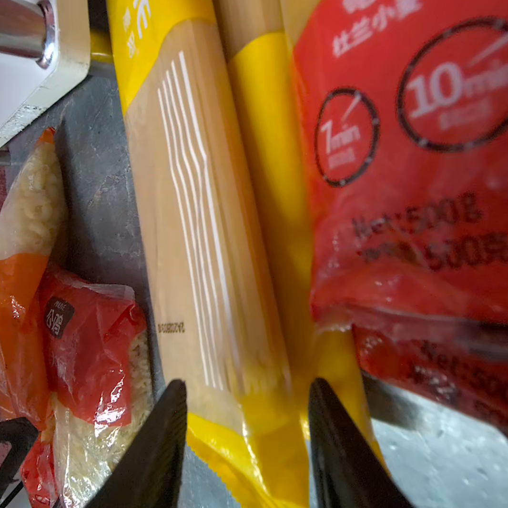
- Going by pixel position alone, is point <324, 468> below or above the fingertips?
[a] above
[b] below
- b
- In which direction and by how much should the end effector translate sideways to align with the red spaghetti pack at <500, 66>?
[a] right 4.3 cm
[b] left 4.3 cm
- a
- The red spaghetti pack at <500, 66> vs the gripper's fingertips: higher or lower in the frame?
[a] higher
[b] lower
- a
